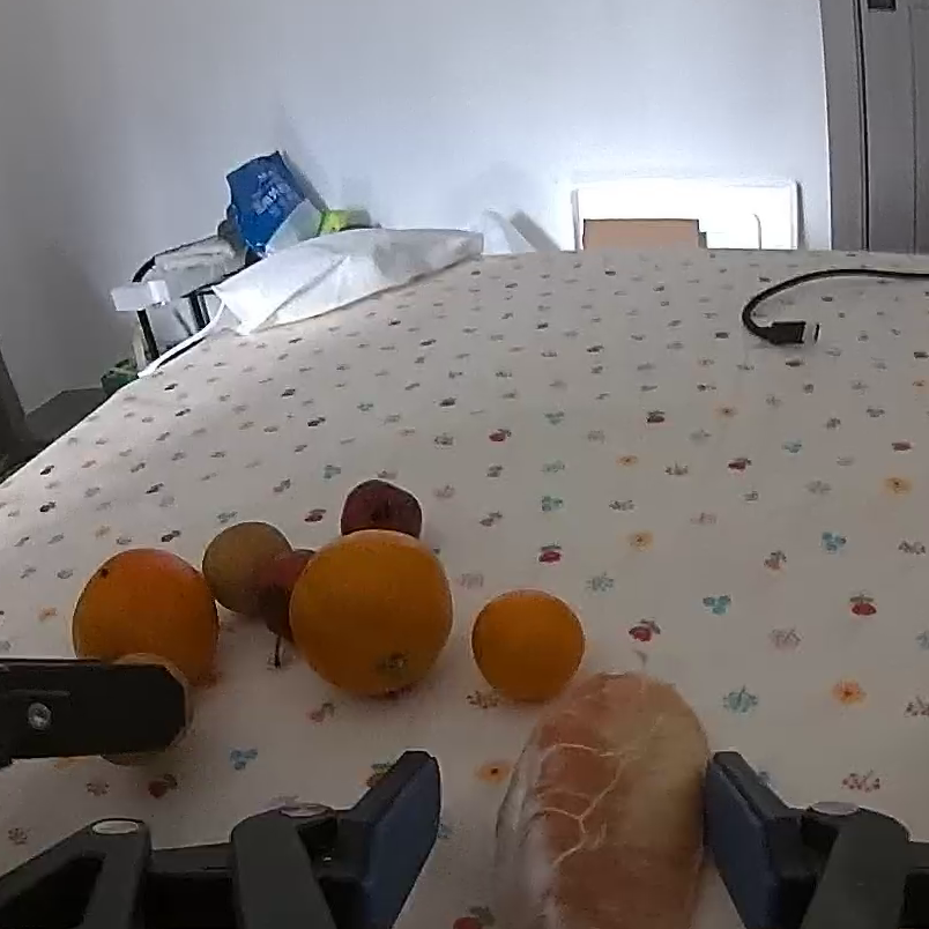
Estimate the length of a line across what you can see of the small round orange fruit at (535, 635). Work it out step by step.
True span ≈ 2.5 cm
Edges: (488, 682), (567, 604)
Apparent span = sqrt((567 - 488)^2 + (682 - 604)^2) = 111 px
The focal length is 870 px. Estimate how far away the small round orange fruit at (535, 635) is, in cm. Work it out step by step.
Depth = focal length * true span / apparent span = 870 * 2.5 / 111 = 19.6 cm
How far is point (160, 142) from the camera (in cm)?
183.1
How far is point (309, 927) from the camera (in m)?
0.07
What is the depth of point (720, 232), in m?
1.61
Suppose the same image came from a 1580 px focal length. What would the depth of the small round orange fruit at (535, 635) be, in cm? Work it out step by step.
Depth = focal length * true span / apparent span = 1580 * 2.5 / 111 = 35.6 cm
